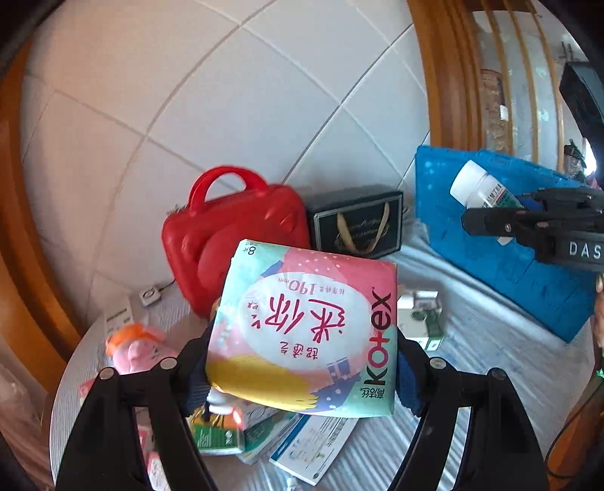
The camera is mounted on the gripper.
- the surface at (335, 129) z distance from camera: 66.8 centimeters
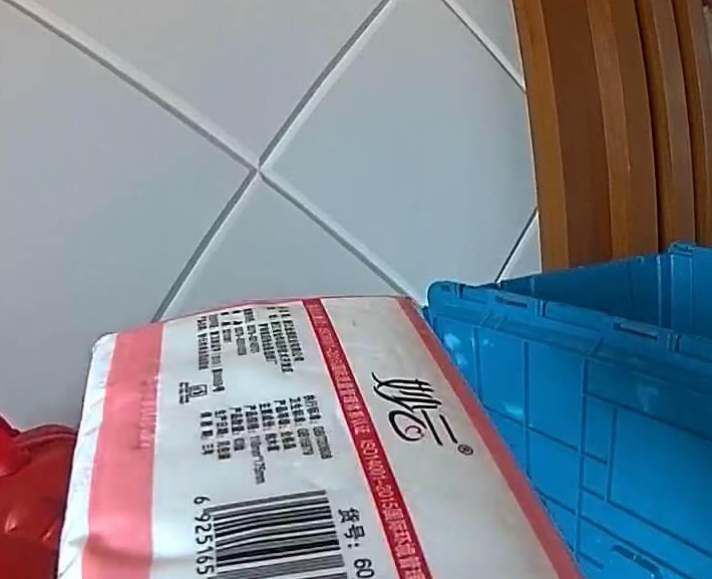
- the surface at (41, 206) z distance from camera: 63.0 centimeters
